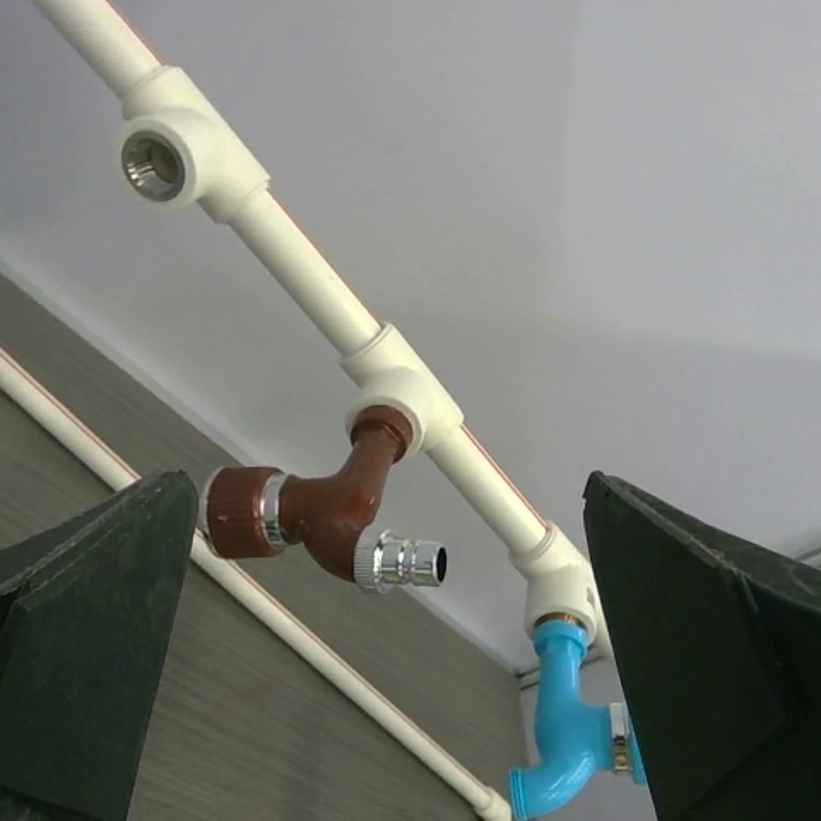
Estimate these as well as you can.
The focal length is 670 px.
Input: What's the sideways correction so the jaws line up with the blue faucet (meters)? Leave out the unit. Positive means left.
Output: -0.078
